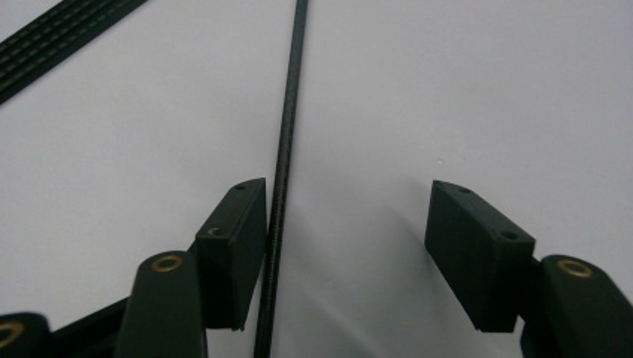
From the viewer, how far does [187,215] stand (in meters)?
0.113

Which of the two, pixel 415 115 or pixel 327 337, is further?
pixel 415 115

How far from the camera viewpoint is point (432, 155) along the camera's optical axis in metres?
0.125

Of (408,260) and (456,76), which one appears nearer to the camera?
(408,260)

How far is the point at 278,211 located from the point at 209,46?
8.0 centimetres

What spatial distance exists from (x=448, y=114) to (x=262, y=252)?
9.3 cm

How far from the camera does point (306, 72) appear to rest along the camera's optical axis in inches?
5.40

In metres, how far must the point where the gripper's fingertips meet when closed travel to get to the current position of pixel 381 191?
0.017

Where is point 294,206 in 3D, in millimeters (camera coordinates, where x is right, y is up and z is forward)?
(-8, -10, 116)

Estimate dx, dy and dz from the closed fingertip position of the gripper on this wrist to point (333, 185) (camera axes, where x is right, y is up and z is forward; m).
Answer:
(-0.002, 0.004, 0.007)

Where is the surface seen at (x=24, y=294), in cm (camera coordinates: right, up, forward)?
(-9.2, -3.7, 10.2)

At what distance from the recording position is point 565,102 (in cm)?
13.8

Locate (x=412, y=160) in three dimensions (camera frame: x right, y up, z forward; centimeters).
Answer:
(3.7, 0.7, 12.4)

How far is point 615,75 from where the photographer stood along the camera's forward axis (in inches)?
5.68

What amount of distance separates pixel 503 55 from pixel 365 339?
5.29 inches

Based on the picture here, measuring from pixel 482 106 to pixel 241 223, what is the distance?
0.374ft

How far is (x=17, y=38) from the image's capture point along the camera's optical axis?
0.438 ft

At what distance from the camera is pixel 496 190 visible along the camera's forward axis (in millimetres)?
121

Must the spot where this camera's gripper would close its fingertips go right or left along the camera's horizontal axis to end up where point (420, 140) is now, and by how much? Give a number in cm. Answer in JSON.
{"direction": "right", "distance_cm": 3.2}

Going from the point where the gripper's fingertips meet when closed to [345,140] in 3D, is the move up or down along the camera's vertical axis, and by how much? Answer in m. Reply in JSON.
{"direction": "up", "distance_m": 0.021}

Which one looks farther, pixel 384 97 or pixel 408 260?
pixel 384 97

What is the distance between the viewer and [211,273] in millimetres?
66

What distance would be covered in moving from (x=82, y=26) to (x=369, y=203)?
14.1 cm

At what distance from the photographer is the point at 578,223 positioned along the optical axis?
118 mm

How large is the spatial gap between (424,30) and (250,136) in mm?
95
